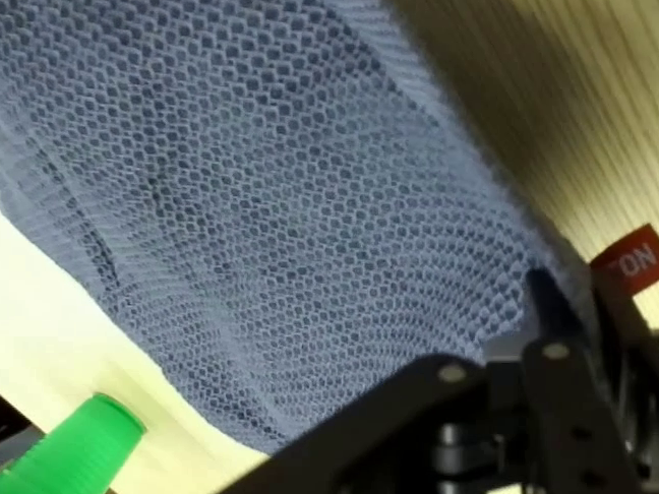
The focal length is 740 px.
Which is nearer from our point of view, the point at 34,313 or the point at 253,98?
the point at 253,98

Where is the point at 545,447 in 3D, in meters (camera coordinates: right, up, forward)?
(0.027, -0.025, 0.091)

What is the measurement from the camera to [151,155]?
0.276 m

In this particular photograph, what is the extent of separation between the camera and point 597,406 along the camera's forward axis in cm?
9.9

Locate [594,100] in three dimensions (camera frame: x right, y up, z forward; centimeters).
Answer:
(7.7, 4.3, 20.8)

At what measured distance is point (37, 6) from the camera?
0.263m

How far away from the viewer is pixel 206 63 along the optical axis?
240 mm

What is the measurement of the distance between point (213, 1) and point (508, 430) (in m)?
0.162

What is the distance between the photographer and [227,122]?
0.250 m

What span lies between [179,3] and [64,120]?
77 mm

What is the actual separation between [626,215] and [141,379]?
1.496ft

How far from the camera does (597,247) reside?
247 millimetres

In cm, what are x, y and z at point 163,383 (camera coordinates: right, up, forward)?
(-12.2, -10.2, 58.1)

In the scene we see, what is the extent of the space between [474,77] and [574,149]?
0.039m

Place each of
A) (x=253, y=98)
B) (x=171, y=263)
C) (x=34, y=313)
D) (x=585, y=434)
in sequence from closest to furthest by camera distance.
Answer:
(x=585, y=434), (x=253, y=98), (x=171, y=263), (x=34, y=313)

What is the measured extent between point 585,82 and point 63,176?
20.9 cm

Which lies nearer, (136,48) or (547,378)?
(547,378)

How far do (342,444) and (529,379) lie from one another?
1.16 inches

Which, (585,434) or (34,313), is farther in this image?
(34,313)

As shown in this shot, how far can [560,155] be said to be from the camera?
229 millimetres

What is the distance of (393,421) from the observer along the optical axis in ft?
0.358

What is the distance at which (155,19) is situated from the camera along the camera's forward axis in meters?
0.242

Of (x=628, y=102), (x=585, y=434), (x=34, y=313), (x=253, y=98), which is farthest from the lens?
(x=34, y=313)
